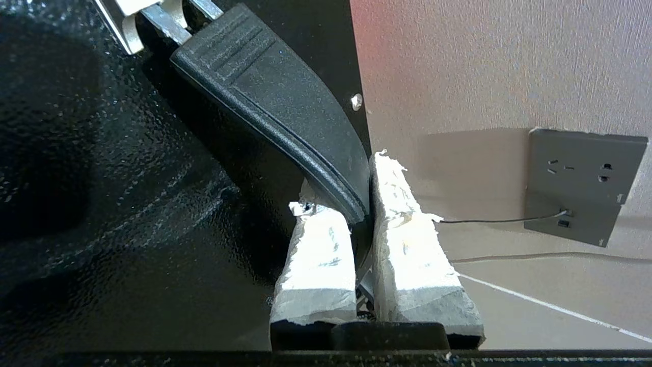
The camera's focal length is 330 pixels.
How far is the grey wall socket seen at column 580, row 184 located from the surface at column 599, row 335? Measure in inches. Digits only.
13.7
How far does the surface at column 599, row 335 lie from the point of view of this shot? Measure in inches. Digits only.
21.0
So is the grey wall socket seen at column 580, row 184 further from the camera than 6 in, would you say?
Yes
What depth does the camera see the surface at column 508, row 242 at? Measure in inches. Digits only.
19.5
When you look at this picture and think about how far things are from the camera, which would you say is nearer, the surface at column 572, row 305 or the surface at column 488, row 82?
surface at column 488, row 82
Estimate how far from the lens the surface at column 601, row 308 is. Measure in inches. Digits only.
20.1
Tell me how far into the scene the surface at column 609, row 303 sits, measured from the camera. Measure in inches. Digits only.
19.4
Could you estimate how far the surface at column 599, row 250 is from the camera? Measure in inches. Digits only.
16.6
